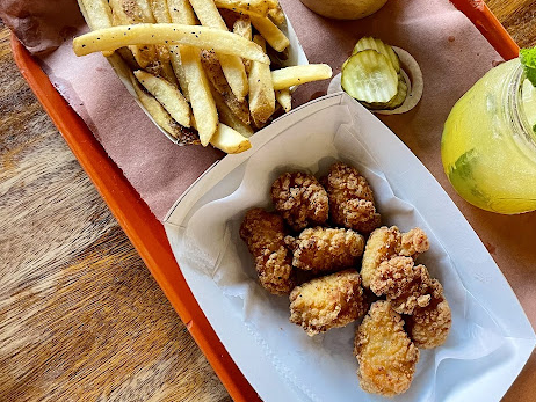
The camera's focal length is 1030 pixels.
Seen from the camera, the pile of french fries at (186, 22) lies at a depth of 58.6 centimeters.
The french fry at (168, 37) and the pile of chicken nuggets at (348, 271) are 17.0 centimeters apart.
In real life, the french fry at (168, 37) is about 10.1 centimeters long.
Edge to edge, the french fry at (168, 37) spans 1.2 centimeters.
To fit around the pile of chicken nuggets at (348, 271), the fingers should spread 9.0 centimeters.
